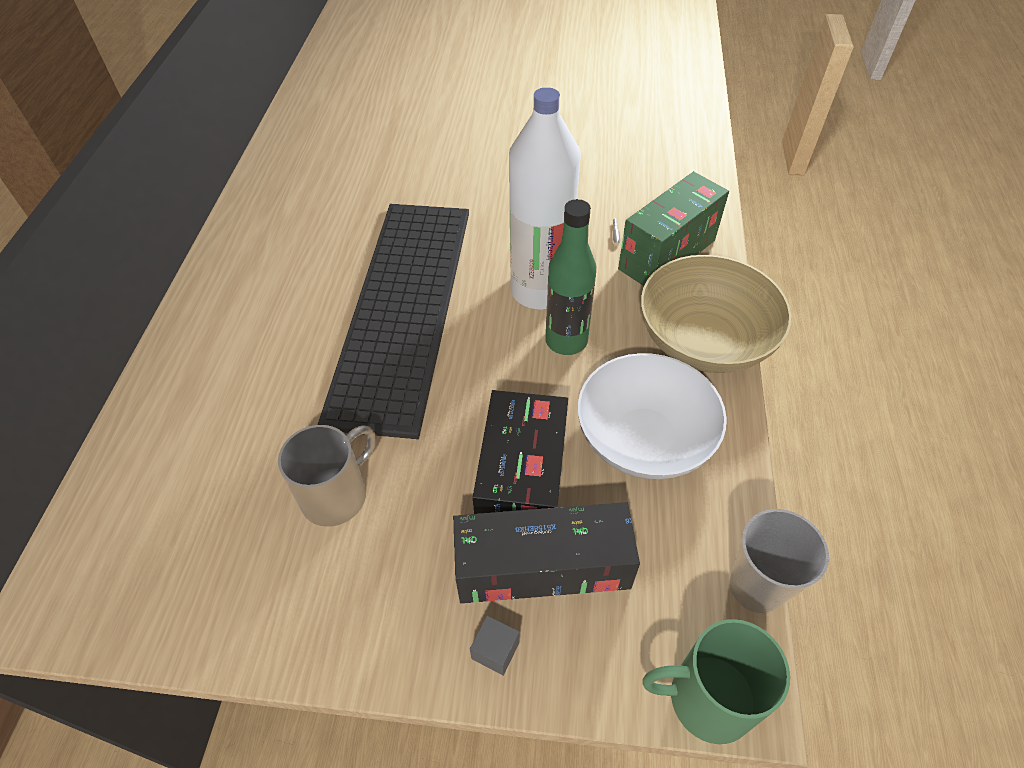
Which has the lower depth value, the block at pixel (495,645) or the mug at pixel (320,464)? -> block
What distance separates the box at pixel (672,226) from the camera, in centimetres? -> 99.5
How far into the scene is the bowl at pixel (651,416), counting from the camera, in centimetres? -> 91.6
